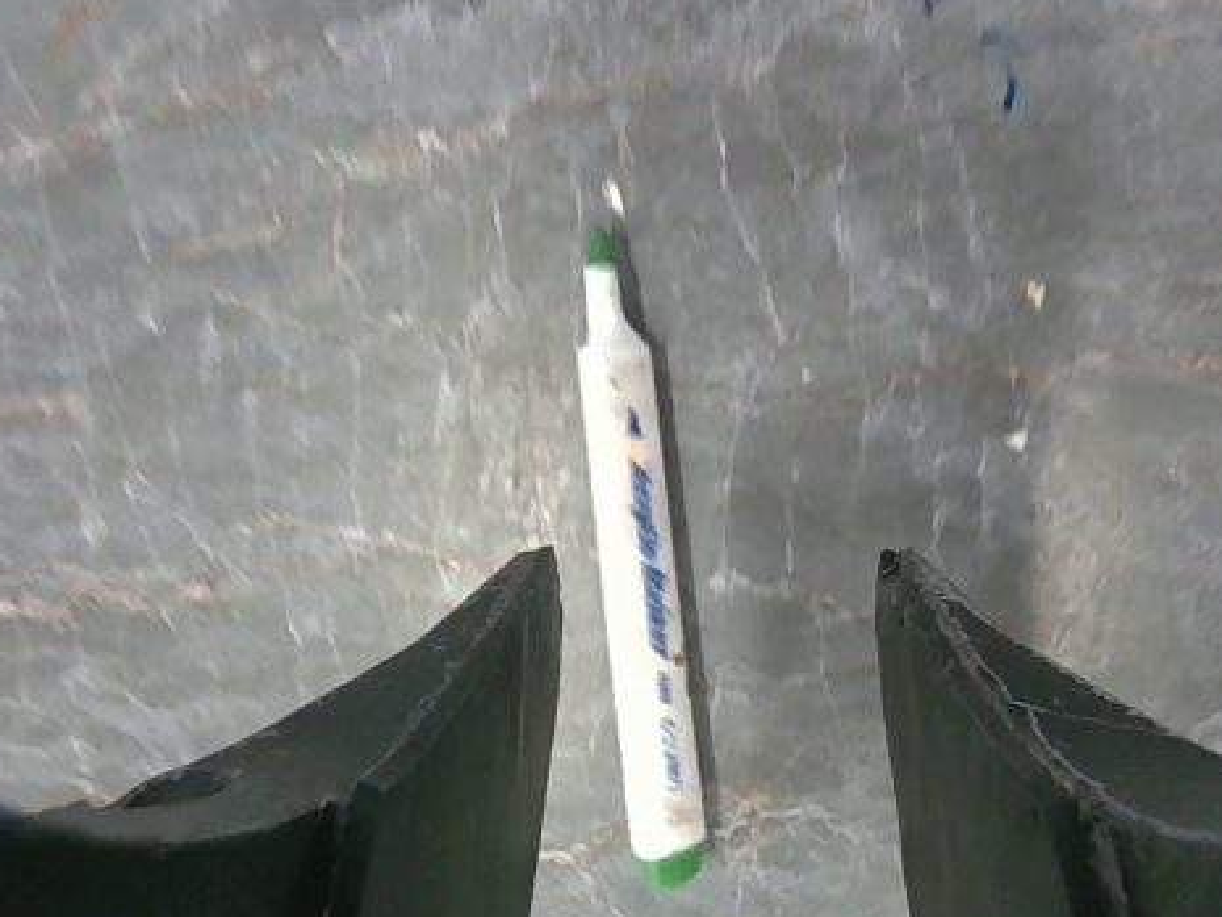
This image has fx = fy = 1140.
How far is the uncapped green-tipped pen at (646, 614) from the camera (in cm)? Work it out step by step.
True size ≈ 11.4 cm
Opposite edges: (606, 227), (675, 880)
Size in pixels = sqrt((675 - 606)^2 + (880 - 227)^2) = 657 px
Depth = focal length * true size / size in pixels = 1140 * 11.4 / 657 = 19.8 cm
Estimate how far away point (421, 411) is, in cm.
20.4
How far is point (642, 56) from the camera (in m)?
0.194
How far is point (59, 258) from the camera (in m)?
0.214
